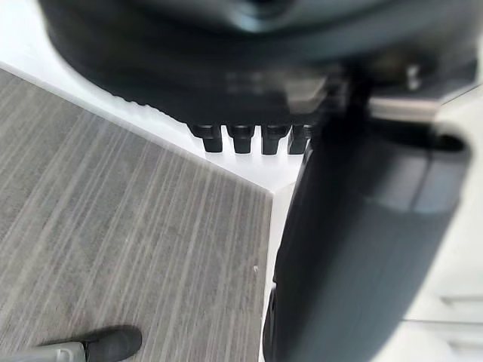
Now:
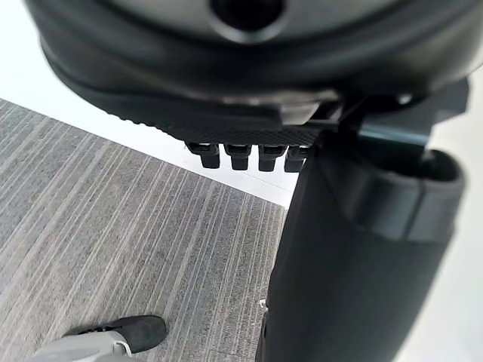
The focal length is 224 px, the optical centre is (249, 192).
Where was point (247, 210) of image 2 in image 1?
[241, 191]
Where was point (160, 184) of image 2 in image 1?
[165, 163]
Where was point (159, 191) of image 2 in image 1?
[165, 170]
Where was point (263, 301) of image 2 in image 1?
[256, 267]
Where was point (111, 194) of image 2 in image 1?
[120, 170]
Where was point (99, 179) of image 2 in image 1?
[106, 154]
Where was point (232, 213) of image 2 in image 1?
[229, 193]
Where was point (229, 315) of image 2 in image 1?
[232, 279]
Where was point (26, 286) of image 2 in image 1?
[46, 261]
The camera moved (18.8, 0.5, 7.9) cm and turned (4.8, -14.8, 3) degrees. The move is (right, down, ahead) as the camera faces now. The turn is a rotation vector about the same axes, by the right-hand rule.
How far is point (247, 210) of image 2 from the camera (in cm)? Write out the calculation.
Match in image 1: (241, 191)
Lens distortion: small
With the camera's turn undone = (241, 191) rotated by (-4.8, 14.8, -3) degrees = (300, 209)
Shift in x = 300 - 247 = 53 px
Pixels from centre = 300 - 249 = 51 px
Depth = (focal length * move right - pixels from centre * move ahead) / shift = (224 * 18.8 - 51 * 7.9) / 53 = (4211.2 - 402.9) / 53 = 3808.3 / 53 = 71.9 cm
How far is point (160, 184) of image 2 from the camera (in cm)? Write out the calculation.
Match in image 1: (165, 163)
Lens distortion: small
With the camera's turn undone = (165, 163) rotated by (-4.8, 14.8, -3) degrees = (226, 186)
Shift in x = 226 - 160 = 66 px
Pixels from centre = 226 - 249 = -23 px
Depth = (focal length * move right - pixels from centre * move ahead) / shift = (224 * 18.8 - (-23) * 7.9) / 66 = (4211.2 - (-181.7)) / 66 = 4392.9 / 66 = 66.6 cm
